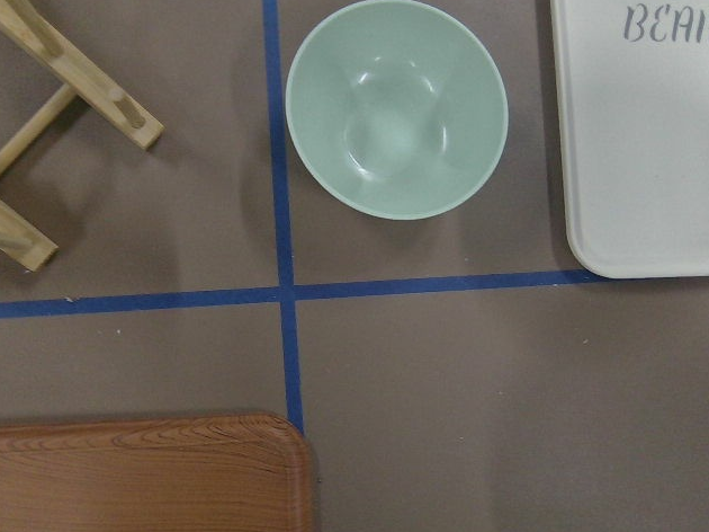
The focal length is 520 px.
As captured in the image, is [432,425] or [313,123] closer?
[313,123]

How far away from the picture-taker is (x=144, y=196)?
34.6 centimetres

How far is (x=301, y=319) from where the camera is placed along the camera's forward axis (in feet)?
1.16

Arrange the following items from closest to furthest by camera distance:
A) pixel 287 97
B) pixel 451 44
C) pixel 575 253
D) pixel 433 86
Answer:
1. pixel 287 97
2. pixel 451 44
3. pixel 433 86
4. pixel 575 253

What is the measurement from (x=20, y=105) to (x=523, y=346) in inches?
14.74

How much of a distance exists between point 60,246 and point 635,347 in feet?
1.32

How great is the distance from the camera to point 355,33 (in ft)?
1.05

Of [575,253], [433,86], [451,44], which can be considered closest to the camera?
[451,44]

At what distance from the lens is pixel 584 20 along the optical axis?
15.36 inches

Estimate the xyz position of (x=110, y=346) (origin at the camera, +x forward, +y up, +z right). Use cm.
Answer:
(33.7, -5.2, -15.7)

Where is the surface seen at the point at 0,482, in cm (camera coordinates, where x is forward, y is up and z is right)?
(31.0, -13.0, -21.1)

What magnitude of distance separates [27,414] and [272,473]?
0.521 feet

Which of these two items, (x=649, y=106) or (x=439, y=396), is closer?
(x=439, y=396)

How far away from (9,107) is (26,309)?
13.1 cm

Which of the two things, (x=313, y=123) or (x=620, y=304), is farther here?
(x=620, y=304)

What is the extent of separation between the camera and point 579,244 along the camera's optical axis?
368 mm

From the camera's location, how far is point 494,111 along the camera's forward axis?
12.64 inches

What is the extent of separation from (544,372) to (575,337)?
0.114 feet

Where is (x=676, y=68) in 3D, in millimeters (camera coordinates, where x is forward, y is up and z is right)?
(398, 152, 247)

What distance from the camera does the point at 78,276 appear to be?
1.109 ft

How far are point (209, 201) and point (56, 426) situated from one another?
0.17 m

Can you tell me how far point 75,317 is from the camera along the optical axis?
0.34m

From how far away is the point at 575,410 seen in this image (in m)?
0.37
